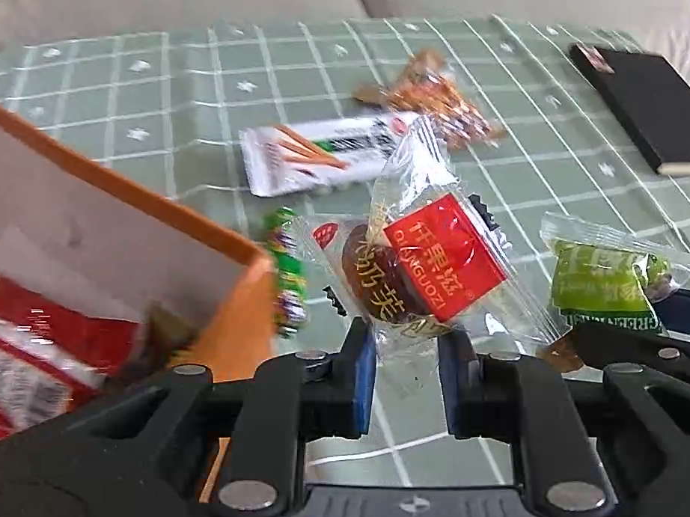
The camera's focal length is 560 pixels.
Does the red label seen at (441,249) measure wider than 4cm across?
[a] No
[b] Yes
a
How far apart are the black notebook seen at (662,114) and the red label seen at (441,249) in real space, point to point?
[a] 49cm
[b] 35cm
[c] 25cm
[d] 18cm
a
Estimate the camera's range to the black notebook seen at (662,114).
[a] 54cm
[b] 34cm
a
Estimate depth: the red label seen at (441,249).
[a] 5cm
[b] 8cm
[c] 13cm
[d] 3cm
c
